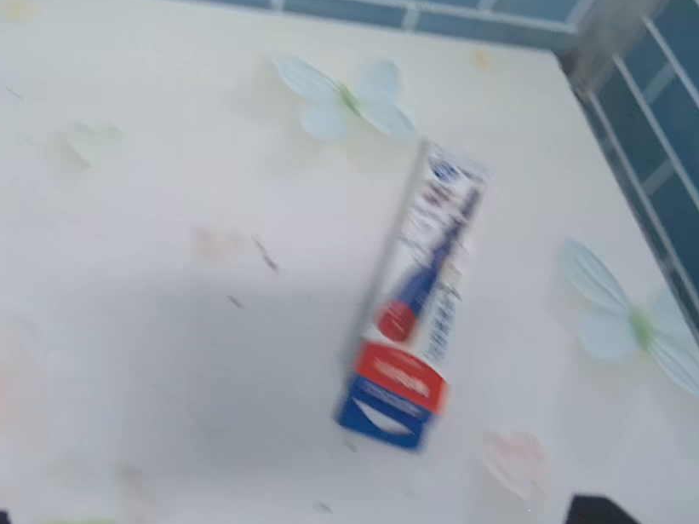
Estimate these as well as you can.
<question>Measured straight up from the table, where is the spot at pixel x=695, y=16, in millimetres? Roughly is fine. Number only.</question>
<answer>80</answer>
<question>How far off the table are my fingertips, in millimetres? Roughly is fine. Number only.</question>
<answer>181</answer>
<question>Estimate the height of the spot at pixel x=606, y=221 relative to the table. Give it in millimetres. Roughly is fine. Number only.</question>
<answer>0</answer>
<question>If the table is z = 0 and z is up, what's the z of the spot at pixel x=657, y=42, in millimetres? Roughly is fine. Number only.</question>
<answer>47</answer>
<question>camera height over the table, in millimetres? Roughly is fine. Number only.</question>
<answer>285</answer>
